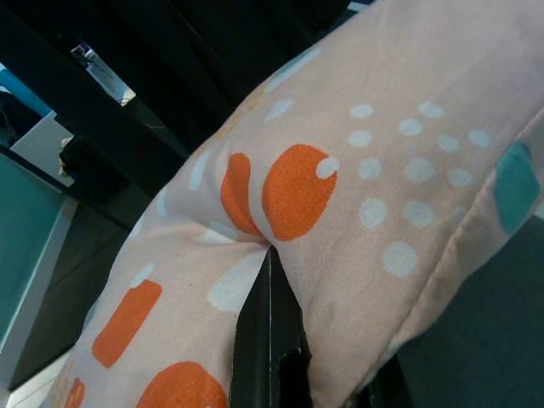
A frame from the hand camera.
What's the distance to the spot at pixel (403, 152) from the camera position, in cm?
8.2 cm.
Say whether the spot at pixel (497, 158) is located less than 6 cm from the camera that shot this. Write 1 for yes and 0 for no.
0
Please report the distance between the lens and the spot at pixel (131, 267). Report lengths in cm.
14.8 cm.
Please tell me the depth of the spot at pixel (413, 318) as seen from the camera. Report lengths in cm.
6.2 cm.
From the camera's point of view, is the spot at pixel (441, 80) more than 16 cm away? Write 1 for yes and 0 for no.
0
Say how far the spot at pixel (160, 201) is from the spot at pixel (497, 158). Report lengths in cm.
15.0 cm.
